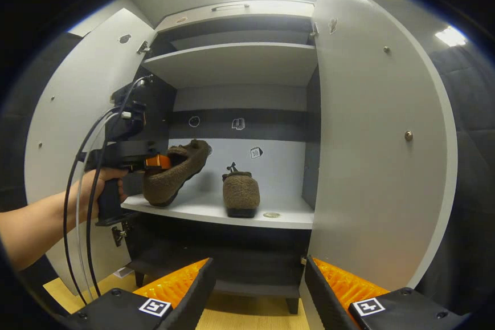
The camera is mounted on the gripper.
> How much jaw opening does the shoe seen at [240, 190] require?
0.069 m
